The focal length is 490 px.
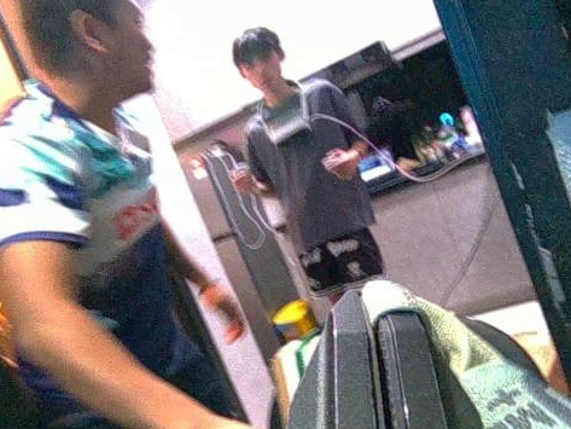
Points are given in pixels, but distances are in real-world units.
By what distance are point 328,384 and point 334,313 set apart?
1.5 cm

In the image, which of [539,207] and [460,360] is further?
[539,207]

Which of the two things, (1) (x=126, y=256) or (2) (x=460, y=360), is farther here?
(1) (x=126, y=256)

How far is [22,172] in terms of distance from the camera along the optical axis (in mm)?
676

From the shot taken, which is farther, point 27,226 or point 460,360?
point 27,226

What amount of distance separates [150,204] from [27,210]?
0.924ft

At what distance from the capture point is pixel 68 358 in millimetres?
558

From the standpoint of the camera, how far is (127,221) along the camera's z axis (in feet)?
2.836

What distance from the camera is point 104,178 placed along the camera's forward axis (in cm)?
80.7

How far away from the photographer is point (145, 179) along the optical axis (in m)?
0.900

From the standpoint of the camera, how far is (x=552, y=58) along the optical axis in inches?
10.60

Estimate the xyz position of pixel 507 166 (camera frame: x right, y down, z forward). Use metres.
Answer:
(0.137, -0.030, 0.295)

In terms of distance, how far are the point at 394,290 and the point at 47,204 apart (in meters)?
0.662

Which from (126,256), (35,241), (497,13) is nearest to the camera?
(497,13)

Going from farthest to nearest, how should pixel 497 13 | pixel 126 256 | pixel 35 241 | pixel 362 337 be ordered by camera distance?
pixel 126 256 > pixel 35 241 > pixel 497 13 > pixel 362 337

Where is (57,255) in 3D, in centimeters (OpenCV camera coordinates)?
(-28.8, 5.3, 63.6)

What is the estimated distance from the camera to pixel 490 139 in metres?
0.299

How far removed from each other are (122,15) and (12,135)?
10.75 inches

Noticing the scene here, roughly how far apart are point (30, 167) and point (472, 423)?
2.365 ft

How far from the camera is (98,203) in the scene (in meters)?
0.800

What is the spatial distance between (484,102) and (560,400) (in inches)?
9.42

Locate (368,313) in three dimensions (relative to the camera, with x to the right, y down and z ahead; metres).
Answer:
(0.015, 0.018, 0.089)

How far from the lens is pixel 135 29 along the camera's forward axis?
853mm
